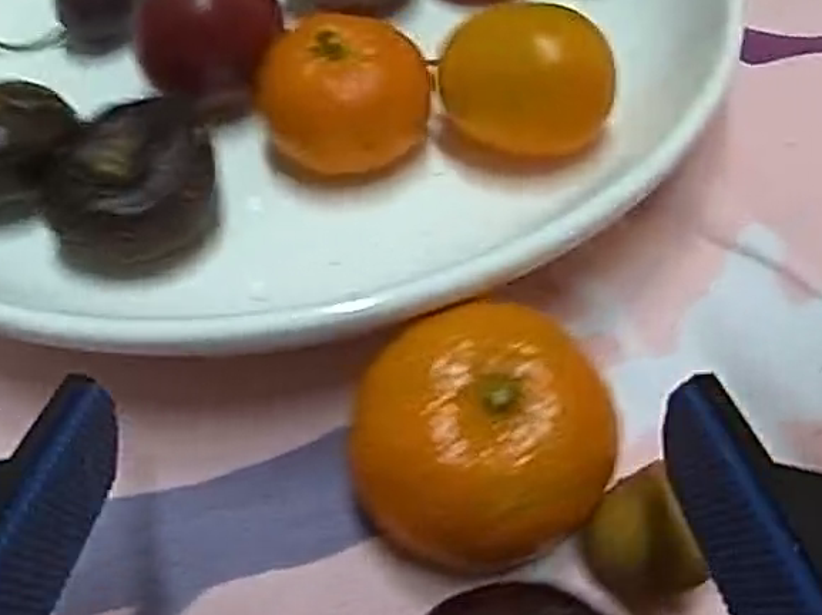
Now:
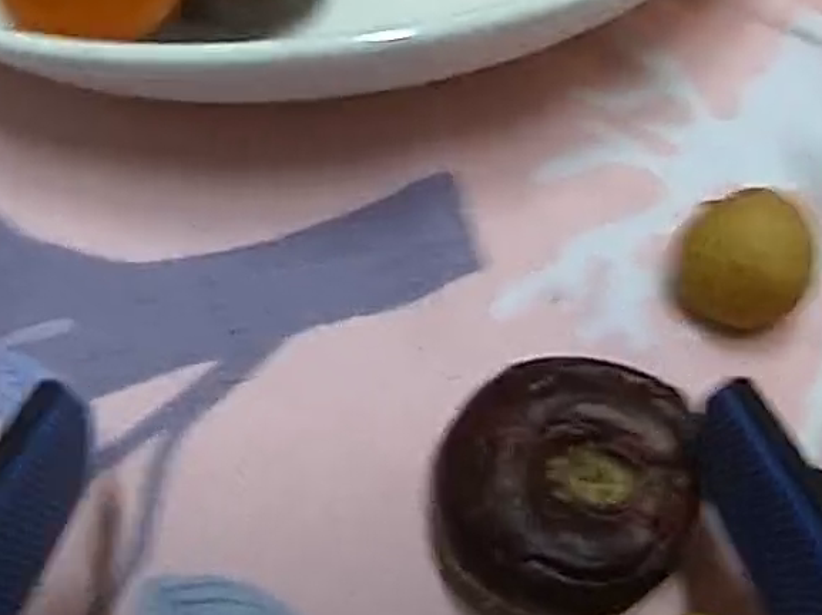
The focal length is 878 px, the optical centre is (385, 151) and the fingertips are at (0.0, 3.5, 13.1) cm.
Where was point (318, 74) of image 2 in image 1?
[237, 332]
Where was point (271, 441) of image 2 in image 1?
out of view
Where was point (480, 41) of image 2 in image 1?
[412, 289]
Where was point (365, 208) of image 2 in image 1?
[292, 453]
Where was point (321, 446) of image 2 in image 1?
out of view
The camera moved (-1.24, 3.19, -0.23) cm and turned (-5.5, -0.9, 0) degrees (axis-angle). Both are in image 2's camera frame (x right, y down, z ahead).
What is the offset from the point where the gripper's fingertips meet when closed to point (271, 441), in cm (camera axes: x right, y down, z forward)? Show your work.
Same point in image 1: out of view, so can't triangulate
Estimated depth ≈ 13.8 cm
Right of the camera ≈ -1.9 cm
Down from the camera ≈ 4.8 cm
From the fingertips = (right, down, depth) − fingertips = (-1.9, 4.8, 13.8) − (0.0, 3.5, 13.1) = (-1.9, 1.3, 0.7) cm
Between the fingers? maybe
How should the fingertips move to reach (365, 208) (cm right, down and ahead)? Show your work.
Same point in image 1: (292, 453)
Lens distortion: too large to triangulate
Estimated depth ≈ 16.7 cm
Right of the camera = (x − centre x) × depth / focal length = (365 − 385) × 16.7 / 878 = -0.4 cm
Down from the camera = (y − centre y) × depth / focal length = (208 − 151) × 16.7 / 878 = 1.1 cm
From the fingertips = (right, down, depth) − fingertips = (-0.4, 1.1, 16.7) − (0.0, 3.5, 13.1) = (-0.4, -2.4, 3.6) cm
Between the fingers? no
